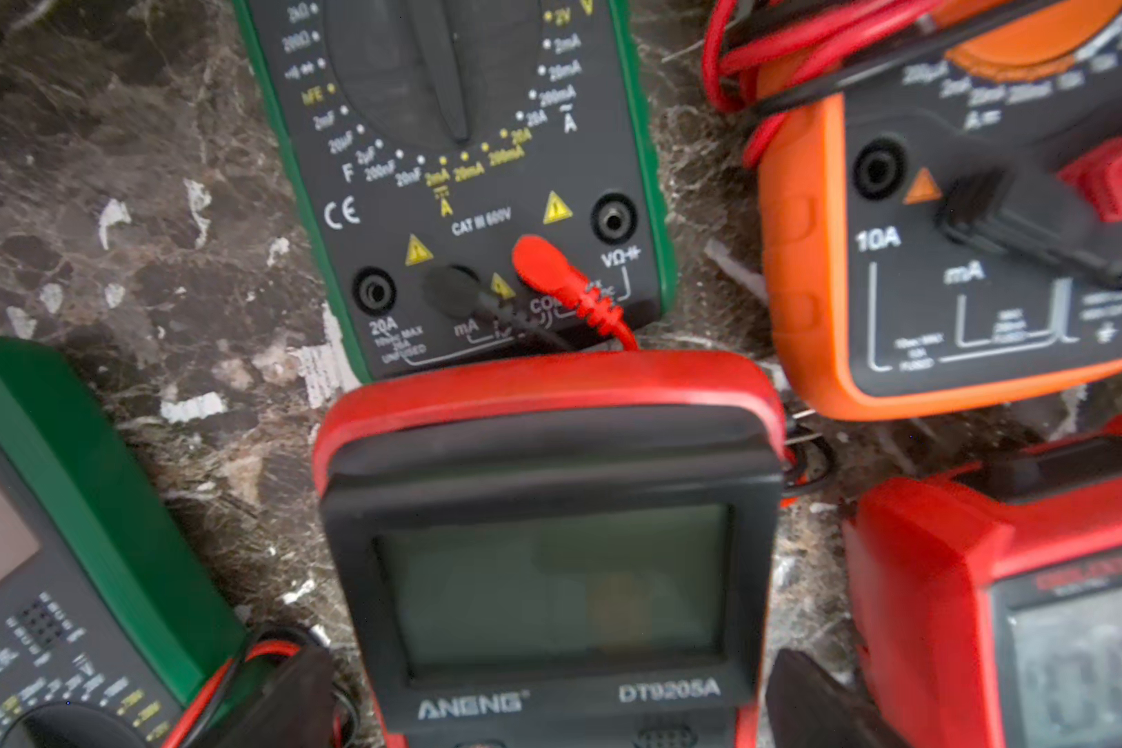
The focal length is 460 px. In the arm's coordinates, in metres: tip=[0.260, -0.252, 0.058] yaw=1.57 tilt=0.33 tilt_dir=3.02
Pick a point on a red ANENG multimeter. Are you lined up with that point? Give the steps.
Red ANENG multimeter: pixel (545, 593)
Going straight down, the gripper lands at: (548, 674)
Gap right in the picture ≈ -0.001 m
Gap up in the picture ≈ 0.021 m
Picture right, in the arm's axes = (cos(yaw), sin(yaw)) = (cos(1.57), sin(1.57)) = (0.001, 1.000)
Picture up, in the arm's axes = (-sin(yaw), cos(yaw)) = (-1.000, 0.001)
Move = gap right × picture right + gap up × picture up = -0.001 × (0.001, 1.000) + 0.021 × (-1.000, 0.001) = (-0.021, -0.001) m
Target = tip + move = (0.260, -0.252) + (-0.021, -0.001) = (0.239, -0.253) m
Distance to move = √((-0.021)² + (-0.001)²) = 0.021 m
Lined up (within 0.02 m)? 0.021 ≥ 0.02, so no
